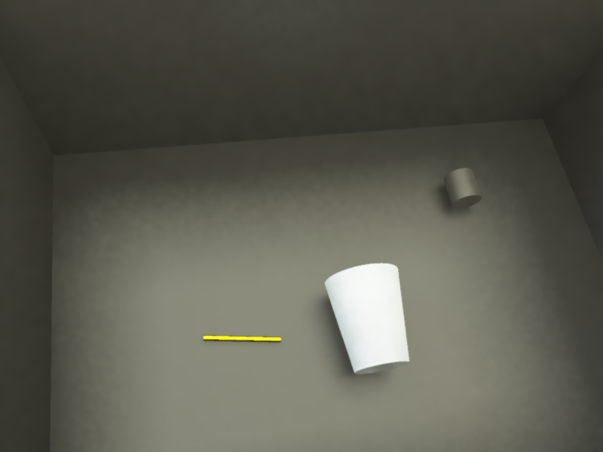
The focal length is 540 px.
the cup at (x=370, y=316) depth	468 mm
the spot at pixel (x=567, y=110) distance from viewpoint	625 mm
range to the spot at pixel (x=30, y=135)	491 mm
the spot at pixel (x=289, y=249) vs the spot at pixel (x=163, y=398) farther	the spot at pixel (x=289, y=249)
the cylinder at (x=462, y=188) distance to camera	577 mm
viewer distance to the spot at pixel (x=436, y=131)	642 mm
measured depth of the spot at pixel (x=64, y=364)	480 mm
